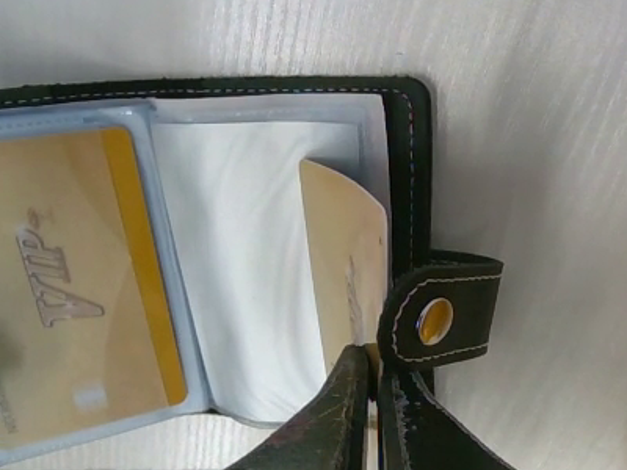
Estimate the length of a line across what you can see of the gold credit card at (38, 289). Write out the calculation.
Real size ≈ 7.9 cm
Edges: (6, 142), (71, 433)
Size in the image = √((71 - 6)² + (433 - 142)²) = 298 px
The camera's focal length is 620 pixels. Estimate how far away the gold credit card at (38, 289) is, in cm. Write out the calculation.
Distance = focal length · real size / size in the image = 620 · 7.9 / 298 = 16.4 cm
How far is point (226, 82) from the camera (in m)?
0.152
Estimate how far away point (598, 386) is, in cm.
15.4
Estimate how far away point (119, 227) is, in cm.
16.5
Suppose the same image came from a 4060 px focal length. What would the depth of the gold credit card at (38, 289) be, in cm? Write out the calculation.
Distance = focal length · real size / size in the image = 4060 · 7.9 / 298 = 107.6 cm
